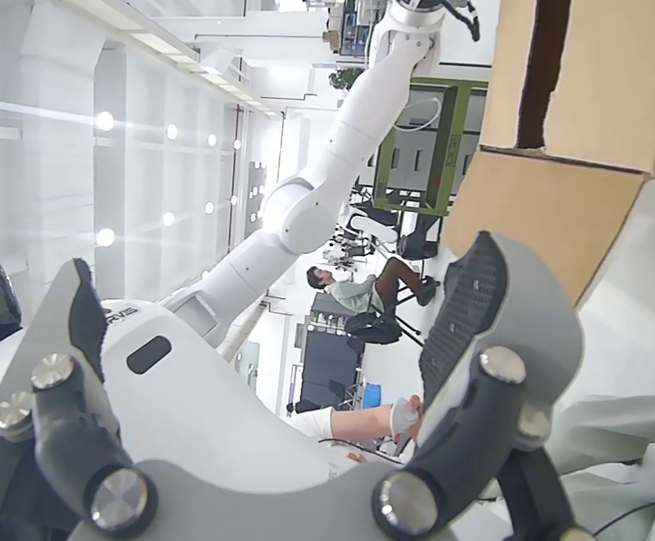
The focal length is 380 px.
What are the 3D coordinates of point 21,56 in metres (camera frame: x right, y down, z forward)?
(-3.141, -2.188, 3.263)

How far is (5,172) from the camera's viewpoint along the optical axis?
132.42 inches

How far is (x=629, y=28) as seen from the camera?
215mm

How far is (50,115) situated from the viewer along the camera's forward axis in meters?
3.677

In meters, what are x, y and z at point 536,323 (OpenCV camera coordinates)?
(0.043, 0.011, 0.083)

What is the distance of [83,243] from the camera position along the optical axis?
14.232ft

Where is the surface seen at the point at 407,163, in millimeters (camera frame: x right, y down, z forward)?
(446, -604, 2175)

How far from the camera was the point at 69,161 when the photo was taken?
3977mm

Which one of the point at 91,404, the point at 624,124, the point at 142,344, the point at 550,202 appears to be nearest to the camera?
the point at 91,404

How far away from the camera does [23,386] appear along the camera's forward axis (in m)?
0.074

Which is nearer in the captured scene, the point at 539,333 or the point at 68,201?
the point at 539,333

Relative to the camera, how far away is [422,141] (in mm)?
2106

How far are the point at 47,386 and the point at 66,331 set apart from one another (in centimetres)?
1.8

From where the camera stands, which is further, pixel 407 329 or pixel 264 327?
pixel 264 327

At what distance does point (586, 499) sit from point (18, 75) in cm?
507.7

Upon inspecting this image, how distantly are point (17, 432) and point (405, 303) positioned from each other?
429.2 centimetres

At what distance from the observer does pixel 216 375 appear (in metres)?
0.436

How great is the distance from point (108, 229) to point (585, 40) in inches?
214.10

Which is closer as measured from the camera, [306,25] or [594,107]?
[594,107]

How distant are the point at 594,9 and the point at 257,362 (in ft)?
20.671

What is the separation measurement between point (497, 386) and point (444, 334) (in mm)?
24

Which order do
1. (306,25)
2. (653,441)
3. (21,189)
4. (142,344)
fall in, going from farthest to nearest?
(306,25)
(21,189)
(653,441)
(142,344)

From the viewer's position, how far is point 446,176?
2.065m
